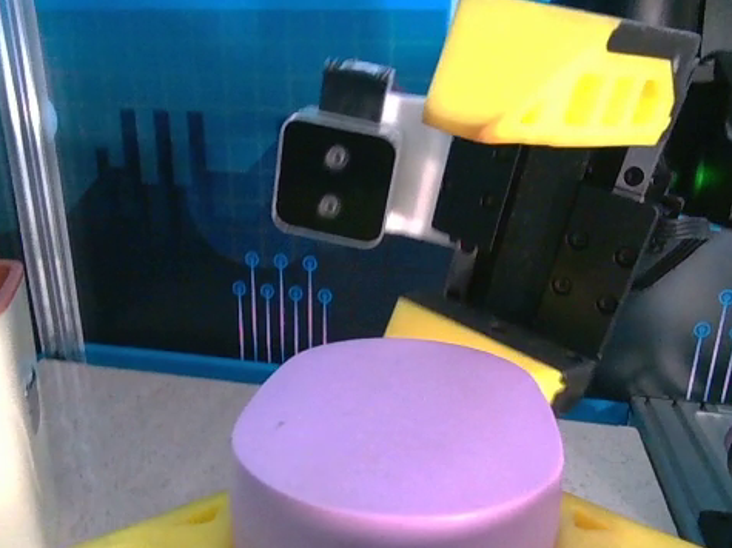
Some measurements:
Estimate the distance from the camera to the spot at pixel 349,280. Tell me briefly.
The spot at pixel 349,280 sits 718 mm from the camera.
Please verify whether the lens is less than 500 mm from the spot at pixel 680,22. True or false?
true
Determine the distance from the spot at pixel 680,22 to the spot at pixel 578,174. Use a full sentence.
A string stretched from the spot at pixel 680,22 to the spot at pixel 578,174 would measure 97 mm.
Estimate depth: the spot at pixel 467,205. Use a full sentence.
Along the camera's viewing axis, the spot at pixel 467,205 is 197 mm out.
Along the viewing direction, how far away is the spot at pixel 564,174? Use a full sentence.
The spot at pixel 564,174 appears at a camera distance of 180 mm.
